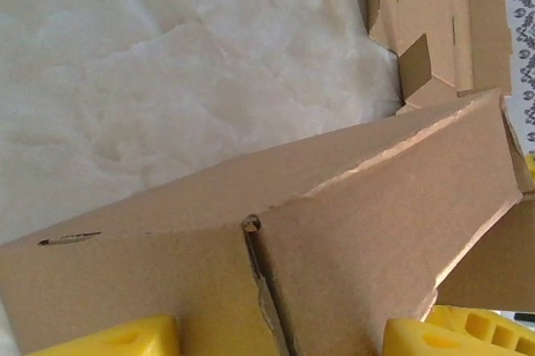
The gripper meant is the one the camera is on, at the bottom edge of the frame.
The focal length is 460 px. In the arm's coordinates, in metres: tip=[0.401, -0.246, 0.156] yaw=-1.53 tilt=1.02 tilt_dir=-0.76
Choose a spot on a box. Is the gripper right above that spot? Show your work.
Box: at (280, 253)
Going straight down, the gripper lands at: (281, 339)
Offset right in the picture ≈ -0.015 m
Offset up in the picture ≈ 0.017 m
Picture right, in the arm's axes = (cos(yaw), sin(yaw)) = (cos(-1.53), sin(-1.53)) = (0.041, -0.999)
Picture up, in the arm's axes = (-sin(yaw), cos(yaw)) = (0.999, 0.041)
Move = offset right · picture right + offset up · picture up = -0.015 · (0.041, -0.999) + 0.017 · (0.999, 0.041) = (0.016, 0.016) m
Goal = tip + move = (0.401, -0.246) + (0.016, 0.016) = (0.417, -0.230) m
Length of the move = √(0.016² + 0.016²) = 0.023 m
Lined up (within 0.02 m)? 0.023 ≥ 0.02, so no
